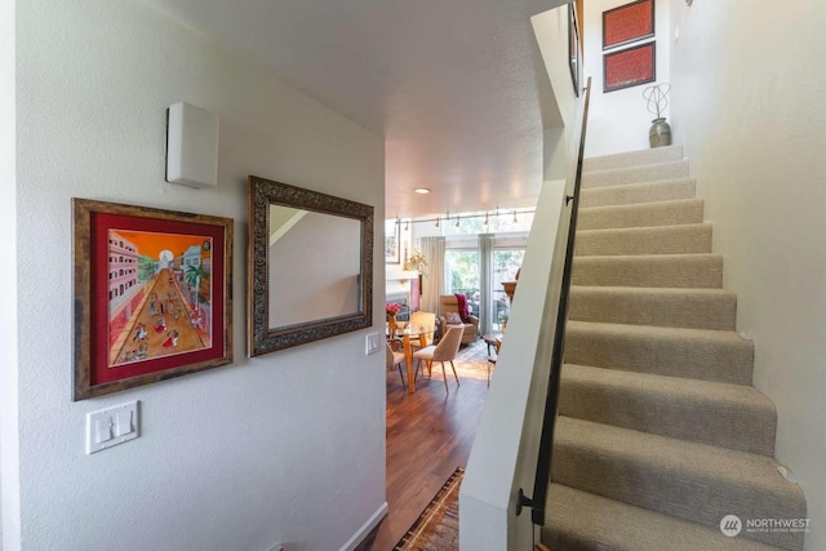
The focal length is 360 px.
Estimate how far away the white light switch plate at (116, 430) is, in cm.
99.7
